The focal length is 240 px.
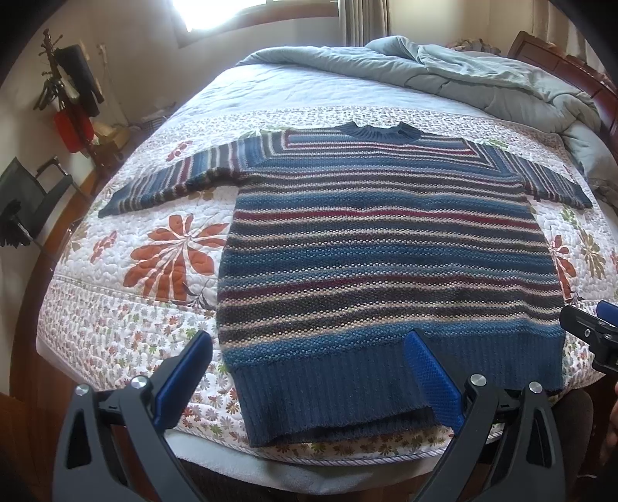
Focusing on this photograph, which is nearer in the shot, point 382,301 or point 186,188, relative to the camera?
point 382,301

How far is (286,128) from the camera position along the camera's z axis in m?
0.522

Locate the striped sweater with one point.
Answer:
(378, 247)

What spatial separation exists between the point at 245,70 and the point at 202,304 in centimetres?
141.2

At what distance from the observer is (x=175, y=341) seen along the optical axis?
243 millimetres

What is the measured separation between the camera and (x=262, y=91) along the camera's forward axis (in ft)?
2.526

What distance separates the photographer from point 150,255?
0.315 m

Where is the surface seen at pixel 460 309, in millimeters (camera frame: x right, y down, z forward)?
(175, 51, 233)

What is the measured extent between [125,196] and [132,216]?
0.105 meters

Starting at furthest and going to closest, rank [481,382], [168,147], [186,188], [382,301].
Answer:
[168,147]
[186,188]
[382,301]
[481,382]

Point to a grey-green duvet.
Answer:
[483,73]

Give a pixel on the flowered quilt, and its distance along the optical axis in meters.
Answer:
(162, 262), 0.305 meters

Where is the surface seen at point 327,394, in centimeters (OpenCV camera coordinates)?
(1.7, 12.0, 19.8)

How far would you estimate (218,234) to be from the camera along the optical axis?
32.1 cm

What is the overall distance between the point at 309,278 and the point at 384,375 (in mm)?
131

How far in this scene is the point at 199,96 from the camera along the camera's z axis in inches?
34.39

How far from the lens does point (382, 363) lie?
210 mm

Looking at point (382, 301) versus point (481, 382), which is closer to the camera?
point (481, 382)

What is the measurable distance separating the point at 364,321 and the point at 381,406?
88 mm

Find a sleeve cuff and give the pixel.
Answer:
[112,208]

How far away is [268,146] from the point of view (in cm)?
43.6
